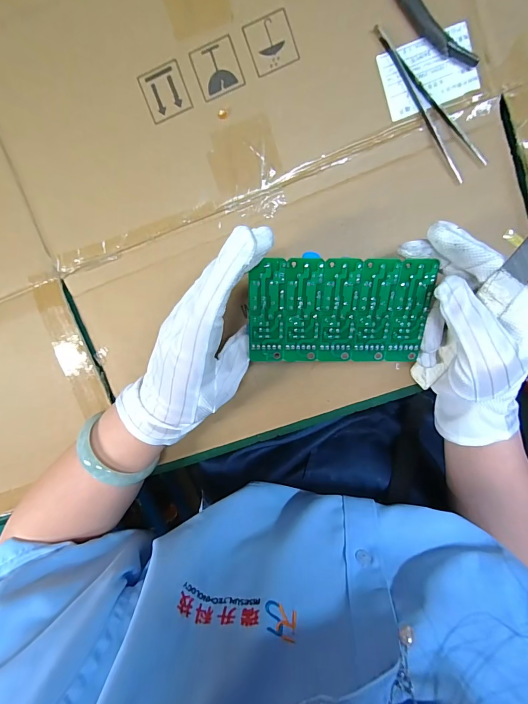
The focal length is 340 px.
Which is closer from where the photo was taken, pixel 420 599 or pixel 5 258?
pixel 420 599

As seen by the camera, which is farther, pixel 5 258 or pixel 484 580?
pixel 5 258

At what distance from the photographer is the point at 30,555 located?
0.272 m

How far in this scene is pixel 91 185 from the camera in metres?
0.301

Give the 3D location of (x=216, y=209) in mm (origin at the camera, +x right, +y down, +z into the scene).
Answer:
(-41, -124, 296)

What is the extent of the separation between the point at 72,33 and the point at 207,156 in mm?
151

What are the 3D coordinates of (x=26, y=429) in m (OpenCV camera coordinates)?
(-0.233, 0.076, 0.334)

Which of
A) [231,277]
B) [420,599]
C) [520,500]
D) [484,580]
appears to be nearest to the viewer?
[231,277]

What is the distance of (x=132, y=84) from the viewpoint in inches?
11.23

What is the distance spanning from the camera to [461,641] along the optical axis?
0.702ft

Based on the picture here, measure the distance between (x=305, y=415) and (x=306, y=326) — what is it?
0.331ft

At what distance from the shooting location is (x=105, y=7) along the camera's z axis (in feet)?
0.919

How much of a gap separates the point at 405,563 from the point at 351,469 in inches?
4.65

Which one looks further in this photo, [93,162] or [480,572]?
[93,162]

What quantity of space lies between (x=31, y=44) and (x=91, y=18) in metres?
0.058

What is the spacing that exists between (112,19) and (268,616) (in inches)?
18.27

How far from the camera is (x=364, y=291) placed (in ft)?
0.788

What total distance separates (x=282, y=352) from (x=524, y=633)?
0.812 feet

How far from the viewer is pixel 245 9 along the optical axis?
0.886 ft

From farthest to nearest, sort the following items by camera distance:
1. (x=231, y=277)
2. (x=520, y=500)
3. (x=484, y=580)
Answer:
1. (x=520, y=500)
2. (x=484, y=580)
3. (x=231, y=277)

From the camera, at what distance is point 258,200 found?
29.3cm

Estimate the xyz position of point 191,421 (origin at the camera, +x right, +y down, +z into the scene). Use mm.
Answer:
(-55, 53, 260)

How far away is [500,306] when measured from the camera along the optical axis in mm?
220
